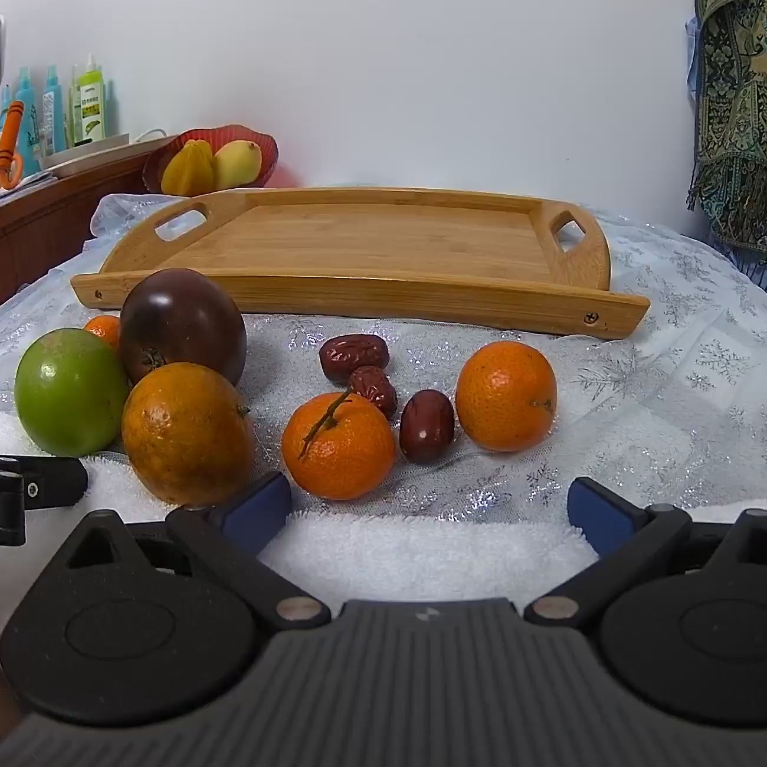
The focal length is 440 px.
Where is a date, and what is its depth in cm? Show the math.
Pixel: (344, 353)
Edge pixels: (321, 367), (385, 342)
Size in the image = sqrt((385 - 321)^2 + (367 - 342)^2) = 69 px
True size ≈ 3.1 cm
Distance from the camera = focal length * true size / size in the image = 440 * 3.1 / 69 = 19.8 cm
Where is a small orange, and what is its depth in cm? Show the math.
Pixel: (504, 397)
Edge pixels: (506, 341), (506, 451)
Size in the image = 451 - 341 = 110 px
True size ≈ 4.0 cm
Distance from the camera = focal length * true size / size in the image = 440 * 4.0 / 110 = 16.0 cm
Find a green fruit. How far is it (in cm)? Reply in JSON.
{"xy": [72, 387], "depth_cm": 13.3}
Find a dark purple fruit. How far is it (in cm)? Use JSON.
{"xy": [176, 315], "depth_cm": 15.4}
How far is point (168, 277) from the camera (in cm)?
16.2
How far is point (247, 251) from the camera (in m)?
0.31
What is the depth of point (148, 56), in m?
0.56
